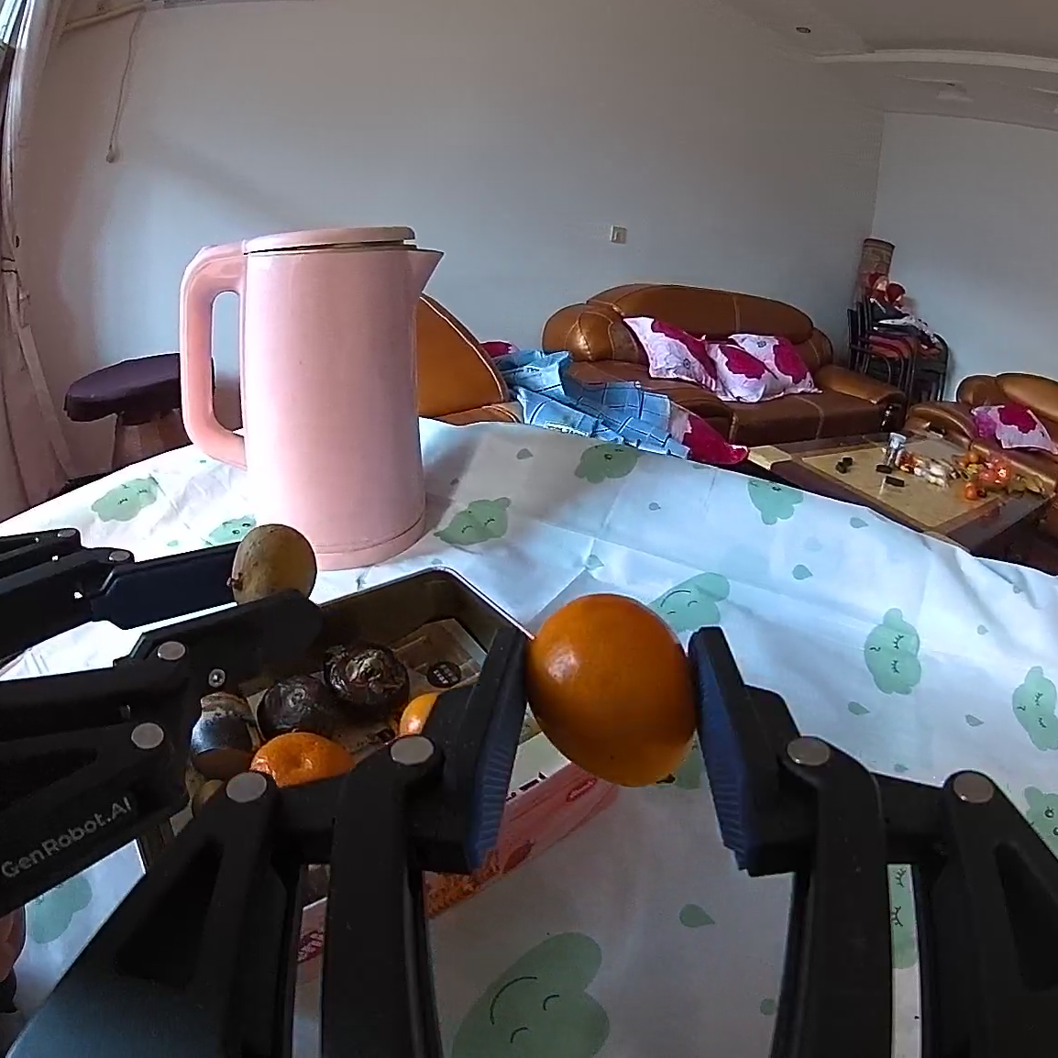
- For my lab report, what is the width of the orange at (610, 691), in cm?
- roughly 3.2 centimetres
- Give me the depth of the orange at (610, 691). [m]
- I'd say 0.100 metres.
